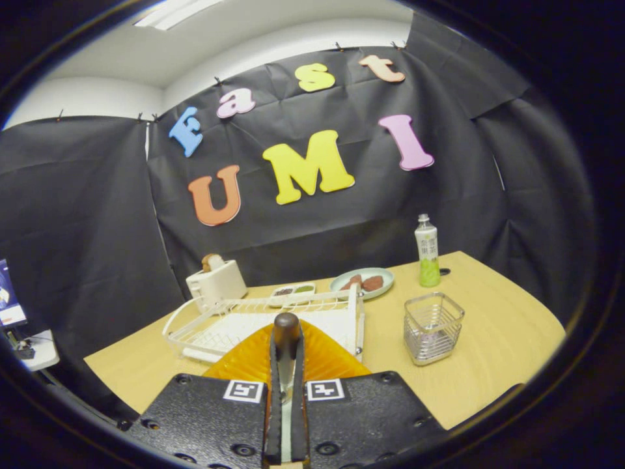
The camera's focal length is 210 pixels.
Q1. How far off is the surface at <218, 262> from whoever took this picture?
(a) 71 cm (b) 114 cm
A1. (a)

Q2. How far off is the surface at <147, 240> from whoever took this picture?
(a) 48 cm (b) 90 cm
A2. (b)

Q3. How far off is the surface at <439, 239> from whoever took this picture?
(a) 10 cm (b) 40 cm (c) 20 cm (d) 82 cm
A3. (d)

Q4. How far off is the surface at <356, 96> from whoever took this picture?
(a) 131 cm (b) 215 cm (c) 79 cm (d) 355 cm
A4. (c)

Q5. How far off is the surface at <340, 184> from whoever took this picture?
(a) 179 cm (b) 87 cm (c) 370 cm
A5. (b)

